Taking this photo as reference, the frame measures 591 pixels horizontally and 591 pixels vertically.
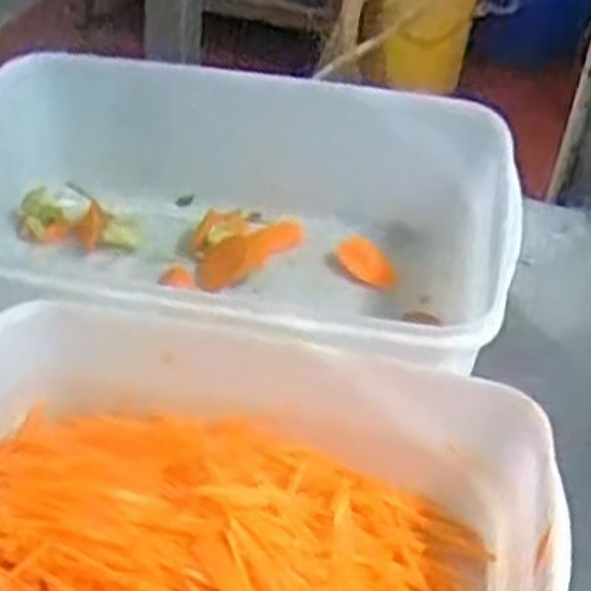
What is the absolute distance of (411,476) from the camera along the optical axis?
0.67m

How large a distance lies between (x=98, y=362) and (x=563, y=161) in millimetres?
566

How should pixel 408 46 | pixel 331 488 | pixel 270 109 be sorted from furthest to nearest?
pixel 408 46
pixel 270 109
pixel 331 488

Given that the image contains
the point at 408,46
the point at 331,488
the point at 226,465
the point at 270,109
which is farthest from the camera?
the point at 408,46

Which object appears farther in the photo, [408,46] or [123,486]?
[408,46]

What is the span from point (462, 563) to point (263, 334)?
174 millimetres

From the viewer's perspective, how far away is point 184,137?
35.14 inches

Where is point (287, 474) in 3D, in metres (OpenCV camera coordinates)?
(-0.004, 0.102, 0.632)

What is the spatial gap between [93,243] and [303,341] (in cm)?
27.5

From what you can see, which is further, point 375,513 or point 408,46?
point 408,46

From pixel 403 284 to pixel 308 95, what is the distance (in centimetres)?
15.6

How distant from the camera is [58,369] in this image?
0.67 m

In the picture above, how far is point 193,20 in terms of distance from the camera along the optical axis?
0.99 meters

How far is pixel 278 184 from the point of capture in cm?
90.1

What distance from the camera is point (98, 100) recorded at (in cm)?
88.2

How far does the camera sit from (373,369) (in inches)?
25.10

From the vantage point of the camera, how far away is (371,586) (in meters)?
0.58

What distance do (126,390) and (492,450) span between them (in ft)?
0.72

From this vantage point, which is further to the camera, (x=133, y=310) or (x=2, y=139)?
(x=2, y=139)

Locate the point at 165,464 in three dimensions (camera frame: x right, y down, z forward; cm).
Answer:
(-7.1, 9.2, 60.3)

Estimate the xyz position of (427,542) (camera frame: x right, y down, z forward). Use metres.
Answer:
(0.076, 0.142, 0.641)

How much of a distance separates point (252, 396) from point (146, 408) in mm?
68

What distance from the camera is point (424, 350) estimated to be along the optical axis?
0.63 metres
